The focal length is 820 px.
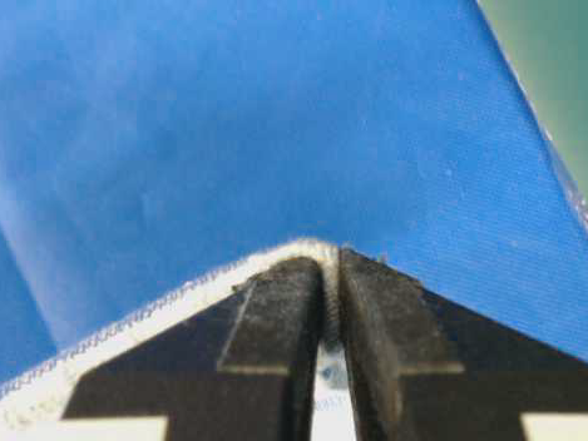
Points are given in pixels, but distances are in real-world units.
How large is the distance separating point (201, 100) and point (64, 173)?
0.045 metres

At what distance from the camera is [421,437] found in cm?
7.4

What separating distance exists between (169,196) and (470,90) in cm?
10.0

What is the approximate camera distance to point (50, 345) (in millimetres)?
227

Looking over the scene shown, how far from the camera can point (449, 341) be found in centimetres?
9.3

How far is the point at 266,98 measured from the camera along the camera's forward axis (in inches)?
9.82

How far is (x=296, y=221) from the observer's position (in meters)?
0.242

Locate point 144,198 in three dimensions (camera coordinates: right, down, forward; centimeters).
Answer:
(-4.3, -0.6, 23.8)

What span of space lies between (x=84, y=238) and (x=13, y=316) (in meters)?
0.029

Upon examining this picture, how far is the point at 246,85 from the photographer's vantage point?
249 millimetres

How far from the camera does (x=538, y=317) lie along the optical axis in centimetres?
24.5

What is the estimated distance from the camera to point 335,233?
0.796 ft

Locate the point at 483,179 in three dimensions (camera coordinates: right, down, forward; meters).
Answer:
(0.059, -0.013, 0.252)

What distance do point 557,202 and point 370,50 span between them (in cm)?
7.5

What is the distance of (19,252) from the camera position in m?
0.232

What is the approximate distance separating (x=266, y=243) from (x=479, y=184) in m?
0.069

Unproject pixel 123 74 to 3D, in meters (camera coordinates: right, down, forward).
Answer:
(-0.051, -0.044, 0.246)

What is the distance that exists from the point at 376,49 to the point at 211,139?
0.060 metres
